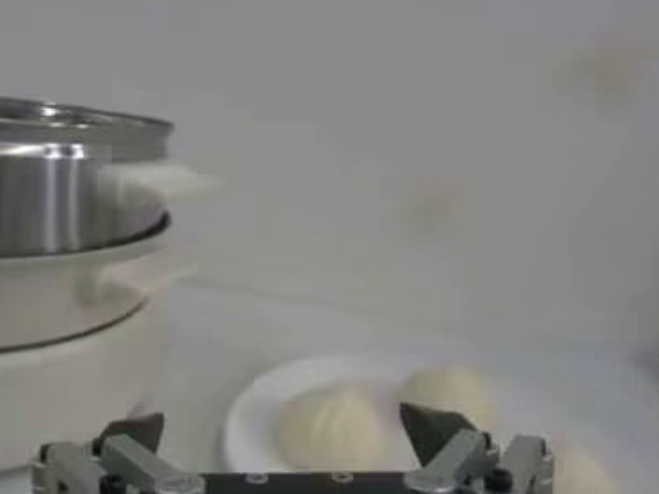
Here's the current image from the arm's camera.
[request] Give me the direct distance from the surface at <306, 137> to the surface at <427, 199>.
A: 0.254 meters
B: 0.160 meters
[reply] B
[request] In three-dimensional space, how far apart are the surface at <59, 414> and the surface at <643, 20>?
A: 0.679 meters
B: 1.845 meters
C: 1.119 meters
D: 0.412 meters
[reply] A
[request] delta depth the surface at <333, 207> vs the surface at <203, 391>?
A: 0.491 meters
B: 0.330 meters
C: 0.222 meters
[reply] C
